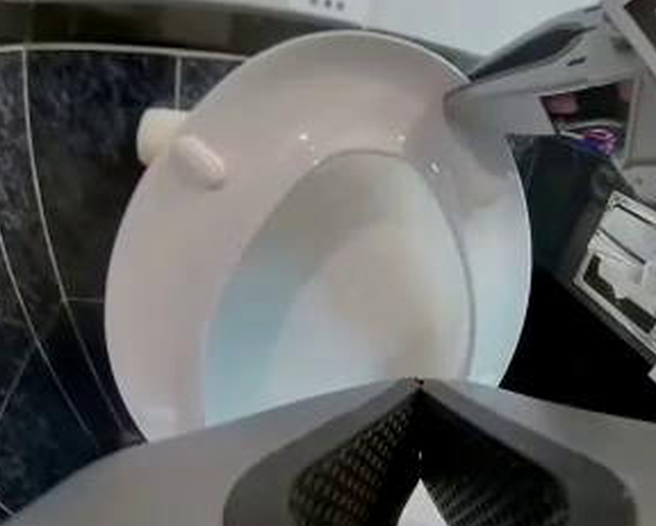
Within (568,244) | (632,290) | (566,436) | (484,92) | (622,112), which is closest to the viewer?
(566,436)

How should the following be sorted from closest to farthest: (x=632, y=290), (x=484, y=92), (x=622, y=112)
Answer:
(x=622, y=112) → (x=484, y=92) → (x=632, y=290)

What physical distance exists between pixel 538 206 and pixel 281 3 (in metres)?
0.526

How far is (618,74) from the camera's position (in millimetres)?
96

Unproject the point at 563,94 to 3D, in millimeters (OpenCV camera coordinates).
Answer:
(113, -82, 129)

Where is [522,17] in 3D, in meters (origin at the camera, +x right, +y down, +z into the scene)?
(0.285, -0.379, 0.387)

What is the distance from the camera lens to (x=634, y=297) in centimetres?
34.7

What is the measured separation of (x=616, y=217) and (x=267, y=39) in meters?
0.537

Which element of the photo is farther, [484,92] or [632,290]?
[632,290]

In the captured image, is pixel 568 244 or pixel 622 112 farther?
pixel 568 244

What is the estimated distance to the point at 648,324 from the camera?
1.080 feet

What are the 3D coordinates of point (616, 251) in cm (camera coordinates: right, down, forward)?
(39.4, -0.3, 37.3)

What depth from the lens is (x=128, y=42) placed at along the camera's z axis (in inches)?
14.79

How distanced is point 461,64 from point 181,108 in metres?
0.403

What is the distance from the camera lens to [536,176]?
528mm

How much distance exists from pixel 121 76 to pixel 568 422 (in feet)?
1.789

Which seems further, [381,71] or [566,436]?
[381,71]

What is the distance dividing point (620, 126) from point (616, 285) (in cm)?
37.7

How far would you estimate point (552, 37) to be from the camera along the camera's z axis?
0.145m

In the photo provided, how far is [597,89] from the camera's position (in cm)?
11.5

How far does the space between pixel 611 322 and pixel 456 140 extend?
410 millimetres

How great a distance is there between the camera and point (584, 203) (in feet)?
1.397

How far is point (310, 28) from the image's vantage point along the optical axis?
1.271 feet
